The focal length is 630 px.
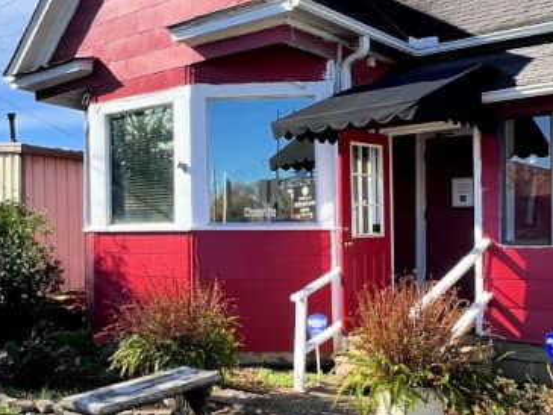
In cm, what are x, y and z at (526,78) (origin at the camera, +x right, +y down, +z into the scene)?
(243, -128, 660)

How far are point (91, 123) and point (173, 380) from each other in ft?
16.5

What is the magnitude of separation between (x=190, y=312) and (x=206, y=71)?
3.22 metres

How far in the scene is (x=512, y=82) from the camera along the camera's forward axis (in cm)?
662

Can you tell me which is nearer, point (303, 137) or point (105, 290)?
point (303, 137)

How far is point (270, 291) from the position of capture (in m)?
7.42

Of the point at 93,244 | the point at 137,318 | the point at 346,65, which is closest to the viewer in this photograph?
the point at 137,318

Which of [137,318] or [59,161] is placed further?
[59,161]

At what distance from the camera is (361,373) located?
476cm

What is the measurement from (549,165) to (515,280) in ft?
3.96

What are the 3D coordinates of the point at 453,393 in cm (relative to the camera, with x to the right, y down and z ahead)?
(121, 130, 460)

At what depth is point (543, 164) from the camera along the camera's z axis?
22.1ft

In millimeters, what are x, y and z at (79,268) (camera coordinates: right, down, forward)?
(-4377, 1365, 13457)

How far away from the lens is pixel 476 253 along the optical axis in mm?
6896

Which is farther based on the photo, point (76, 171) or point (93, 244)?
point (76, 171)

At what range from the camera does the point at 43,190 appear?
1282 centimetres

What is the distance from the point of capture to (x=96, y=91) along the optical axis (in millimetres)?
8705

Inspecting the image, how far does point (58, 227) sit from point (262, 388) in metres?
8.18

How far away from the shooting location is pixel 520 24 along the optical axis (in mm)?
7788

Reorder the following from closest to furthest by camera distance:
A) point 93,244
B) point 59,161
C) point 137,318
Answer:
point 137,318 < point 93,244 < point 59,161

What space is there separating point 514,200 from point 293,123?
2.43 m

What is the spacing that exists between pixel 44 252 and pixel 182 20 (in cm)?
391

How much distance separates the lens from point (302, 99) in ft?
24.4
